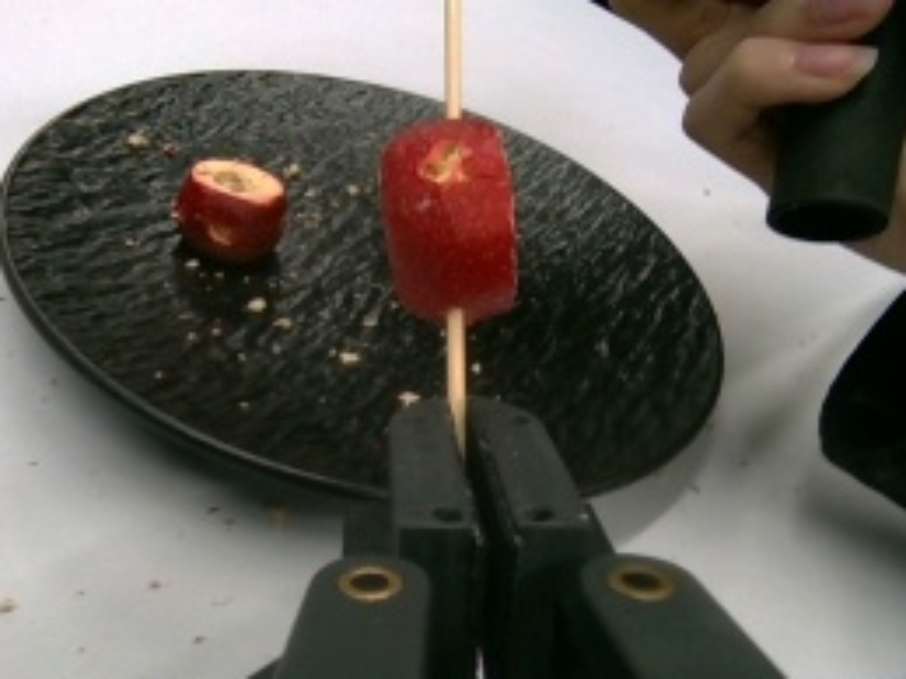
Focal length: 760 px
will need to grip the red-skinned fruit chunk at column 449, row 218, how wide is it
(in inches) Use a full sentence. -> The breadth of the red-skinned fruit chunk at column 449, row 218 is about 0.7 in.
Let me check the distance from the red-skinned fruit chunk at column 449, row 218 to the round black textured plate at column 613, row 330. (in inches) Use a full sentence. -> Between the red-skinned fruit chunk at column 449, row 218 and the round black textured plate at column 613, row 330, the distance is 5.6 in.
Give me a length estimate for the red-skinned fruit chunk at column 449, row 218. (in inches) Use a full sentence. -> The overall length of the red-skinned fruit chunk at column 449, row 218 works out to 1.0 in.
Looking at this photo, what's the depth of the red-skinned fruit chunk at column 449, row 218 in inches? Use a full sentence. -> Along the camera's viewing axis, the red-skinned fruit chunk at column 449, row 218 is 4.0 in out.
